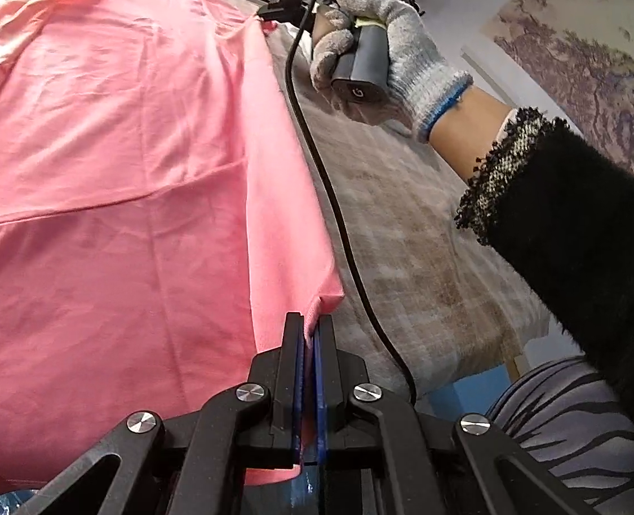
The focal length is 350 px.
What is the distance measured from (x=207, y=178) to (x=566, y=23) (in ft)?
4.331

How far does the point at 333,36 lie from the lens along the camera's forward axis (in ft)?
0.764

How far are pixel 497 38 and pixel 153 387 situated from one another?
1.449m

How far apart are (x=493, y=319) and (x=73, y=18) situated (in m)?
0.517

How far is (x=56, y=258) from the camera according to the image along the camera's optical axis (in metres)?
0.121

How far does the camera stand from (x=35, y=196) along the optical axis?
127 mm

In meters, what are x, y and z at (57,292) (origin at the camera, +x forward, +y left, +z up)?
(0.115, 0.109, -0.017)

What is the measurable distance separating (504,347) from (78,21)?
1.765 ft

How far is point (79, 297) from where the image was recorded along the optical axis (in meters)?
0.121

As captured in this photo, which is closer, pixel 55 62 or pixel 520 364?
pixel 55 62

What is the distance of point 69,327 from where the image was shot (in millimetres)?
113

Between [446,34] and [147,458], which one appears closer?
[147,458]

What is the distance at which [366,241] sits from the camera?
0.887ft

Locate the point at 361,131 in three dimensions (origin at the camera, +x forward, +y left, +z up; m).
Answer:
(0.397, -0.055, 0.152)

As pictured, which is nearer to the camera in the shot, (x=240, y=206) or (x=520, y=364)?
(x=240, y=206)

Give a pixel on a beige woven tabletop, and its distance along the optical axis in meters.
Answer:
[417, 241], 0.316 meters

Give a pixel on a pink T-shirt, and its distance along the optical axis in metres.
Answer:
(91, 196), 0.146 metres

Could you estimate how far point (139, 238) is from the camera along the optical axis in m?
0.152

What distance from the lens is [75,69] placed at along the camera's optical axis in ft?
0.589
